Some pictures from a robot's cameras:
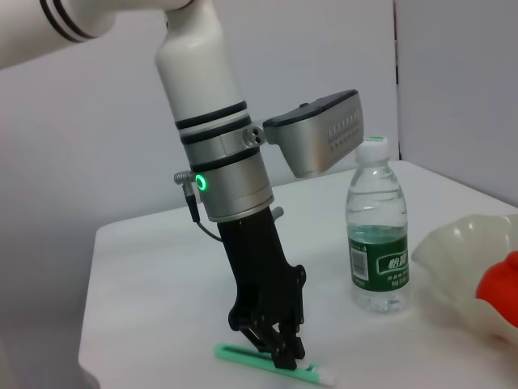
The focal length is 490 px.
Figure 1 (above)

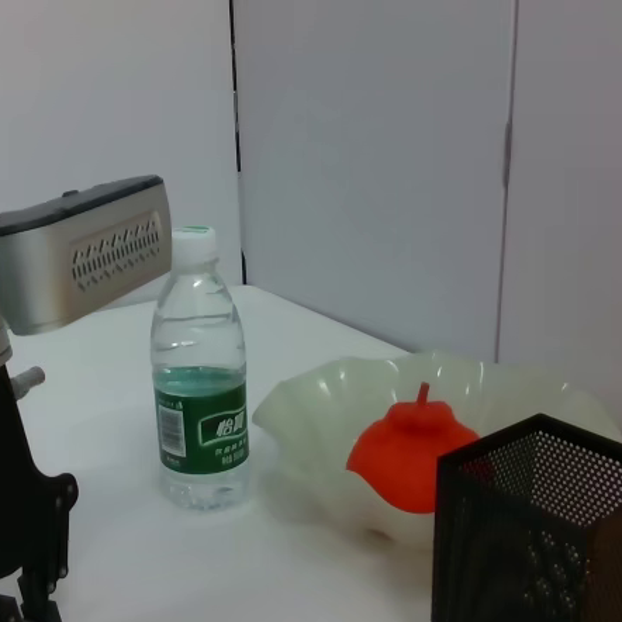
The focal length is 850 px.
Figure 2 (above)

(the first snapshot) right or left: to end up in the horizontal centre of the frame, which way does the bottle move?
left
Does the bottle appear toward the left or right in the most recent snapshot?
left
